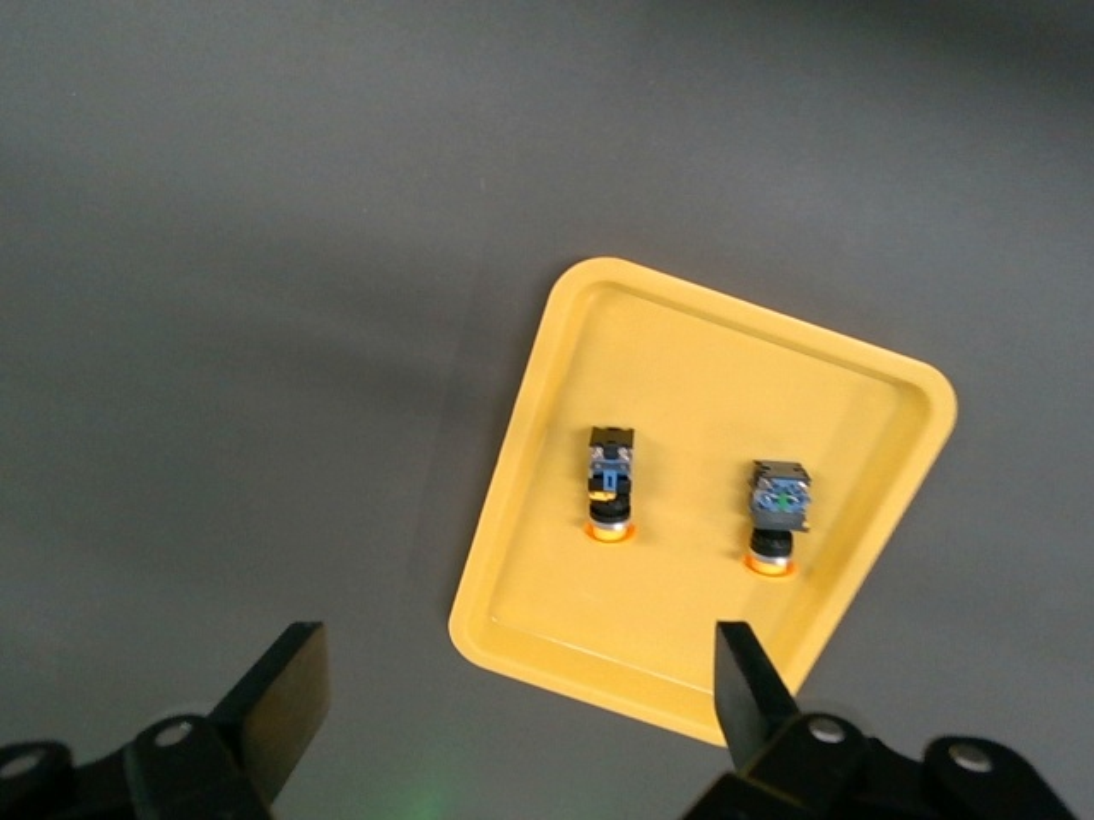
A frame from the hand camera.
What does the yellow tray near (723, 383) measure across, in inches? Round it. Around 11 inches across.
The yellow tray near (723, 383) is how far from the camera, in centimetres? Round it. I'd estimate 45 centimetres.
